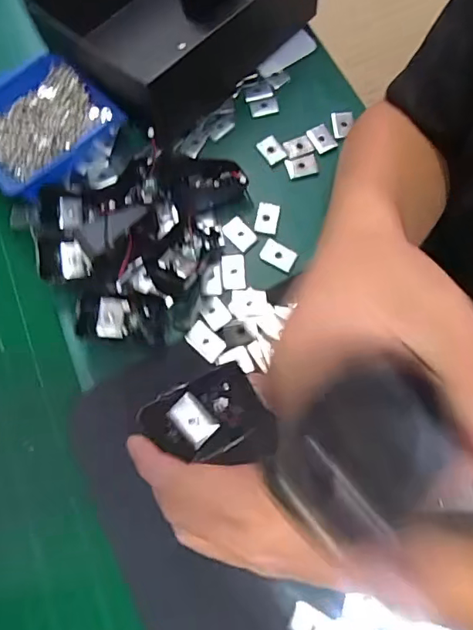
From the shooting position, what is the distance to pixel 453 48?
0.931ft

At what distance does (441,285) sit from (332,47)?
0.606 metres

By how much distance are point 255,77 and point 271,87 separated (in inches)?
0.76

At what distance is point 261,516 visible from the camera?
0.280m

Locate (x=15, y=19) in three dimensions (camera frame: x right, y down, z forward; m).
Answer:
(-0.276, -0.367, 0.553)

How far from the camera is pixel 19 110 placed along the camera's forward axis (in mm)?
439

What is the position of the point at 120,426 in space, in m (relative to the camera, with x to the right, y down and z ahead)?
(-0.095, 0.084, 0.433)

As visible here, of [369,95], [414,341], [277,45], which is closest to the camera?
[414,341]

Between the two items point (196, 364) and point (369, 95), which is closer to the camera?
point (196, 364)

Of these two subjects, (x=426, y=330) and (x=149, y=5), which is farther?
(x=149, y=5)

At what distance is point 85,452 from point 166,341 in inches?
4.23

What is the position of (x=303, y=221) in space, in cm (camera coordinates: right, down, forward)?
(6.0, -8.8, 45.1)

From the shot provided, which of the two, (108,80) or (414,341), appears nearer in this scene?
(414,341)

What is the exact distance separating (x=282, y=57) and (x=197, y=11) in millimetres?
108

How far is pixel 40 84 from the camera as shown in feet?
1.428

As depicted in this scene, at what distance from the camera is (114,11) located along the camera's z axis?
497 mm

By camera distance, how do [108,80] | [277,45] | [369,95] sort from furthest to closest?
[369,95], [277,45], [108,80]

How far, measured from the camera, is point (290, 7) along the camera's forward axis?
1.431ft

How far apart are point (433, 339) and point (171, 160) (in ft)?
1.157

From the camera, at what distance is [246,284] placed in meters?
0.440

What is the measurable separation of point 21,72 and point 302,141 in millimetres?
269

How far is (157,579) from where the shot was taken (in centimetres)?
42.7

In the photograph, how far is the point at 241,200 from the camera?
1.485 feet
